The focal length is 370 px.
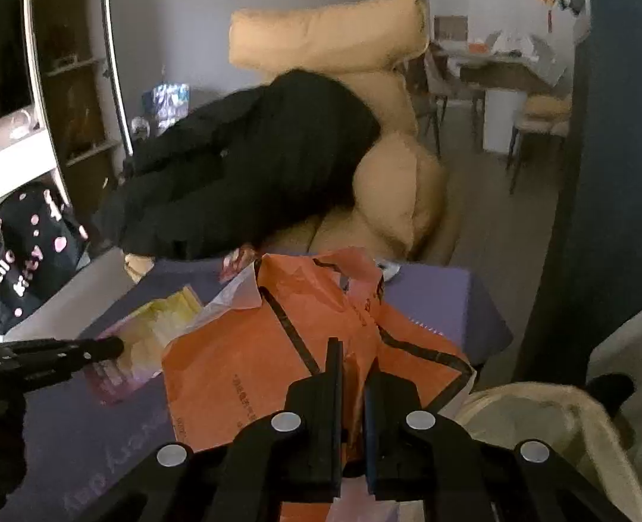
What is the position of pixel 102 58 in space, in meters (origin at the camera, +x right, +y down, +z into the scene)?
(-1.209, -1.083, 1.509)

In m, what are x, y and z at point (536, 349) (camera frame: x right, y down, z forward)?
(0.303, 0.127, 0.447)

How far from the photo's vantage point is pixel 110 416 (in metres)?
0.348

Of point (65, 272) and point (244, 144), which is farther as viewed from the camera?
point (65, 272)

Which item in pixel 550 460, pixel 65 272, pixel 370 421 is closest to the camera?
pixel 550 460

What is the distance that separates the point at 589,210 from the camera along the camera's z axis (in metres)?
0.308

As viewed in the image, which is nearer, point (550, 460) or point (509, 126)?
point (550, 460)

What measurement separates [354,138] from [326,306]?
68.2 cm

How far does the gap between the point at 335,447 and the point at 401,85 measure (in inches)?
43.54

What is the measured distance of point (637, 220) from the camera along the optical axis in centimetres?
27.5

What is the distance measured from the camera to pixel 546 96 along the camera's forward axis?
6.394 feet

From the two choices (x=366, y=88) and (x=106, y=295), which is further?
(x=106, y=295)

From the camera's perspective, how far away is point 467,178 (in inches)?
89.52

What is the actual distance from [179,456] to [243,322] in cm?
9.7

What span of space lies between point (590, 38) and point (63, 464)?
68.5 cm

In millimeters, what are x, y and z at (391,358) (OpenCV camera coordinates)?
(26, 36, 131)

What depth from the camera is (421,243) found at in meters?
0.592

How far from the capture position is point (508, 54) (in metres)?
2.060

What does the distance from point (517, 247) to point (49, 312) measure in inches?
88.97

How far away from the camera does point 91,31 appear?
1.438 metres

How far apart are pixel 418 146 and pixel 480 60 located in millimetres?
2131

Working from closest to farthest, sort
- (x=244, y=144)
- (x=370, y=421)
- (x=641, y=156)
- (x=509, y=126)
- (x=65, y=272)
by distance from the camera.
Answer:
(x=370, y=421), (x=641, y=156), (x=244, y=144), (x=65, y=272), (x=509, y=126)

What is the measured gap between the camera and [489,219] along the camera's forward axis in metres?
1.785
